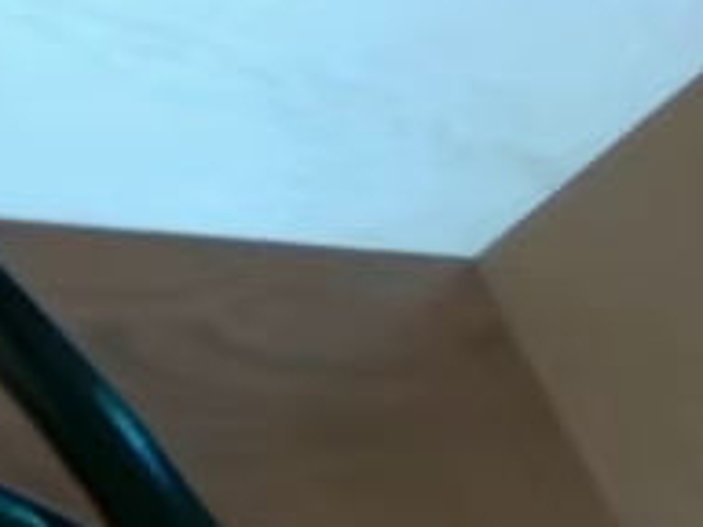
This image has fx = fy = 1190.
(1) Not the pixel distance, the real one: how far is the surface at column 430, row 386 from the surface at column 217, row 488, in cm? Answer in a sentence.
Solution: The distance from the surface at column 430, row 386 to the surface at column 217, row 488 is 26.7 centimeters.
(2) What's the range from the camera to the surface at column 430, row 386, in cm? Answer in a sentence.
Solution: The surface at column 430, row 386 has a depth from the camera of 89.5 centimeters.
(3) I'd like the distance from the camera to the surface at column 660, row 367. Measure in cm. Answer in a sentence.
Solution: In this image, the depth of the surface at column 660, row 367 is roughly 95.5 centimeters.
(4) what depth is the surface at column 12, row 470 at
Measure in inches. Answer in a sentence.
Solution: Relative to the camera, the surface at column 12, row 470 sits at a depth of 22.6 inches.
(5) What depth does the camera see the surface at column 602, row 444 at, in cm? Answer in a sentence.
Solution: Along the camera's viewing axis, the surface at column 602, row 444 is 98.6 centimeters out.
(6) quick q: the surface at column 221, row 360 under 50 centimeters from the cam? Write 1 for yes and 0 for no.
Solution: 0
